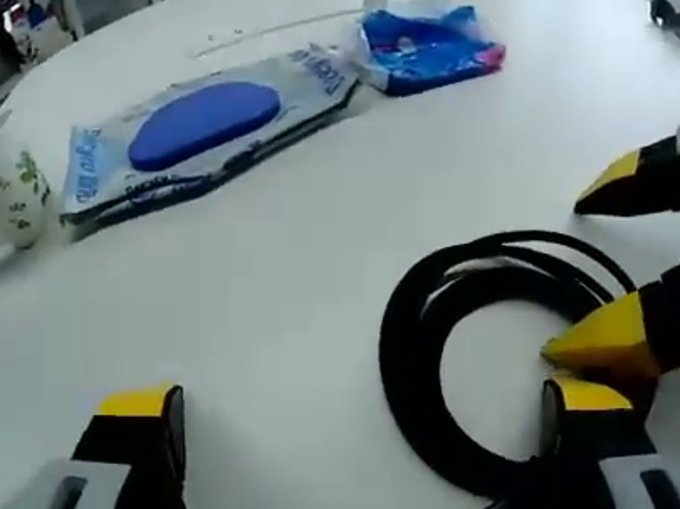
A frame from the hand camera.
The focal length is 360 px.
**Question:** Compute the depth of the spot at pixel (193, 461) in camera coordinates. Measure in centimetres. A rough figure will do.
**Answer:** 11 cm.

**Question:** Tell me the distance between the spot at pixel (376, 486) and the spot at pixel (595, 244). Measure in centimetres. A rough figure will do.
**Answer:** 15 cm.

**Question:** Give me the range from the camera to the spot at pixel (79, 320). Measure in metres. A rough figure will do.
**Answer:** 0.15 m.

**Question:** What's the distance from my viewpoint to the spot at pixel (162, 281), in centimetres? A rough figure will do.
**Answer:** 16 cm.

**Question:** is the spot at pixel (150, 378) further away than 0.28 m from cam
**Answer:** No.

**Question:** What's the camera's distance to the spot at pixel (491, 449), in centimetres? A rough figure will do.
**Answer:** 11 cm.

